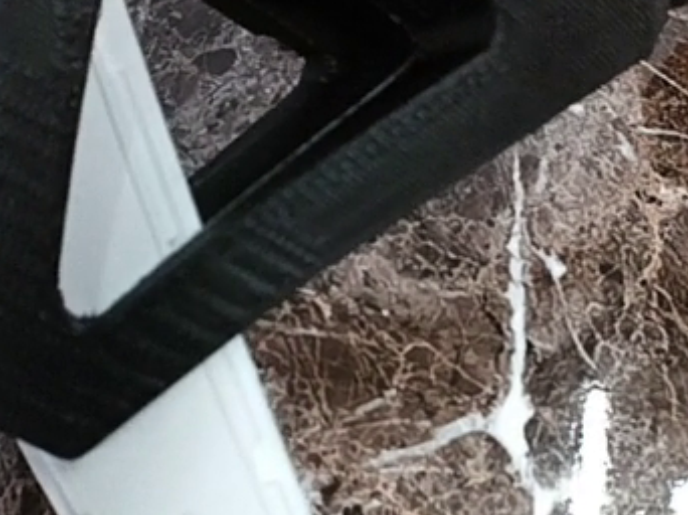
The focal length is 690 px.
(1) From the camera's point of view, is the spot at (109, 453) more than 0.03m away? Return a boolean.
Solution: true
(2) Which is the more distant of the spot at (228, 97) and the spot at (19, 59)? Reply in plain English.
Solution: It's the spot at (228, 97).
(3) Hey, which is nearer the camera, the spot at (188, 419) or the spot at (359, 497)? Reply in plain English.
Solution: The spot at (188, 419) is nearer.
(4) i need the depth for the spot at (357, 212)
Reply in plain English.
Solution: Around 0.065m.
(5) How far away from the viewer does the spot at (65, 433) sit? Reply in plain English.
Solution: Depth: 0.066m.
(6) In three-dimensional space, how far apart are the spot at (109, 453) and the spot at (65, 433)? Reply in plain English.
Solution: Roughly 0.009m.
